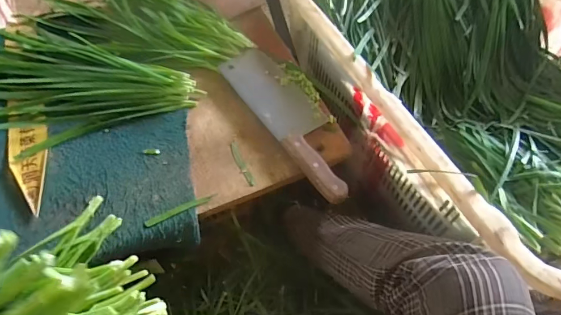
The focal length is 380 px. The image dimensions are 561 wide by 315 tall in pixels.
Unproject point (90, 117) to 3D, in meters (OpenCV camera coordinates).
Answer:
(-0.291, -0.061, 0.584)

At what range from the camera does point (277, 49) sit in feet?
2.19

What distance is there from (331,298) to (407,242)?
26.5 centimetres

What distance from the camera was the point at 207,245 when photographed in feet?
2.50

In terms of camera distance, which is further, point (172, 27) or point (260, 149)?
point (172, 27)

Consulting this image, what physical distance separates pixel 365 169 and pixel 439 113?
169mm

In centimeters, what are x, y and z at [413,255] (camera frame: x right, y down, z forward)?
(15.7, 11.5, 44.8)

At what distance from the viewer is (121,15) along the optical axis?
0.68 m

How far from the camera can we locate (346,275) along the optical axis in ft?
1.75

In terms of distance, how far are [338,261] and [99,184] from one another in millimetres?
352

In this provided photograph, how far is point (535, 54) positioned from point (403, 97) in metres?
0.27

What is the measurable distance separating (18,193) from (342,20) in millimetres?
562

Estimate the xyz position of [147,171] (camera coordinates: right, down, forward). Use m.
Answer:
(-0.188, 0.020, 0.541)

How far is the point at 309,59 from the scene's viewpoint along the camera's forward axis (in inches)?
29.26

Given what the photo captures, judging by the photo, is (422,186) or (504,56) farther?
(504,56)

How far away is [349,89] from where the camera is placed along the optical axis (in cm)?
63.4

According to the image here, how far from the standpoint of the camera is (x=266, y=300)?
26.11 inches

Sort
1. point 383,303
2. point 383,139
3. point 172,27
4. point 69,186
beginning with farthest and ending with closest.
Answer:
point 172,27 > point 383,139 > point 69,186 > point 383,303

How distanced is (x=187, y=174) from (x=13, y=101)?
1.016 feet

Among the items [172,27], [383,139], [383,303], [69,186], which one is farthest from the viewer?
[172,27]

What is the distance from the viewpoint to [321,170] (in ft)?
1.72

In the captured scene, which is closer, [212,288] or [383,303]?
[383,303]

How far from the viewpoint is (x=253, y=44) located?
648 millimetres
